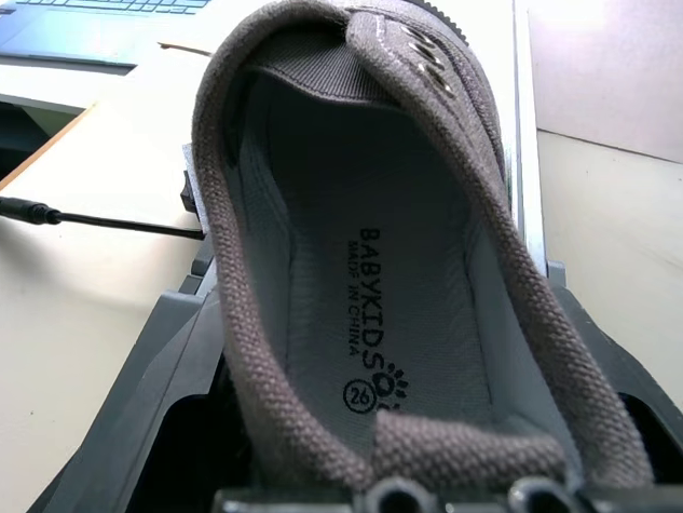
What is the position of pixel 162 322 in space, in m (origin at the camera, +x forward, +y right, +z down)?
(0.091, -0.039, 0.014)

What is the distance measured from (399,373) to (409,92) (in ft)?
0.190

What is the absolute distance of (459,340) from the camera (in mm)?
97

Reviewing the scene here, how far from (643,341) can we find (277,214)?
165 millimetres

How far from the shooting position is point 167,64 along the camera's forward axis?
0.971 feet

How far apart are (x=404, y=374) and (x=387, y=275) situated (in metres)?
0.024

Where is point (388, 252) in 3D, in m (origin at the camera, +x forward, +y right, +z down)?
(0.106, 0.012, -0.001)

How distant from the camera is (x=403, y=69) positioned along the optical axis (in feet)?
0.216

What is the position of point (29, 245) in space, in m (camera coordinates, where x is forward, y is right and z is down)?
(0.187, -0.138, -0.005)

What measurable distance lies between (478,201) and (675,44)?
387 millimetres

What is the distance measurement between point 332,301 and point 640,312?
15.6 centimetres

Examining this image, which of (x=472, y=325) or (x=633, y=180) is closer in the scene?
(x=472, y=325)

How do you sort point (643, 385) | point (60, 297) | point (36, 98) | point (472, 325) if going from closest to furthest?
1. point (643, 385)
2. point (472, 325)
3. point (60, 297)
4. point (36, 98)

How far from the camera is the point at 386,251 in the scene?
106 mm

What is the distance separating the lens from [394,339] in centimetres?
9.7

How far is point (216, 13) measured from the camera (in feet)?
1.112

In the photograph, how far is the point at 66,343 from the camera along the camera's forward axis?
6.09 inches

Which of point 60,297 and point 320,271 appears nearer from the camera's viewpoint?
point 320,271

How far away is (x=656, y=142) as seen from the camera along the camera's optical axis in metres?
0.255

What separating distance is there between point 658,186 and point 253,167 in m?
0.244

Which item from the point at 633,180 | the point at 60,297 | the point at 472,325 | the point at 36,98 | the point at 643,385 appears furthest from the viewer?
the point at 36,98

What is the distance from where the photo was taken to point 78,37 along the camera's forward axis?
1.466 feet

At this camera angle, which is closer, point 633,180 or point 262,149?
point 262,149
